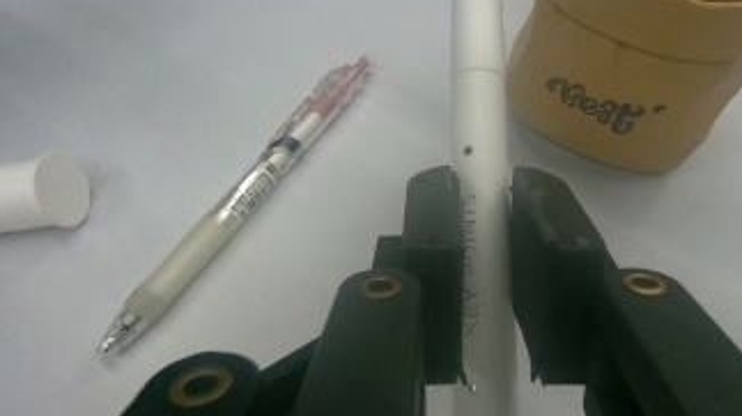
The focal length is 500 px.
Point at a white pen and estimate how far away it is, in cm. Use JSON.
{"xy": [148, 302], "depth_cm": 16.0}
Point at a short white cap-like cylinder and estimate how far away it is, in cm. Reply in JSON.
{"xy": [24, 196], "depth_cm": 16.5}
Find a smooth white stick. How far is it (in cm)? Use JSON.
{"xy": [485, 405], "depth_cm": 8.4}
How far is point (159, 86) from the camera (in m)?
0.221
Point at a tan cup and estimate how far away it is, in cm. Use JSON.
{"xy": [635, 47], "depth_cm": 14.4}
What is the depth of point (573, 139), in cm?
18.4
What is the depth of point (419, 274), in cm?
6.9
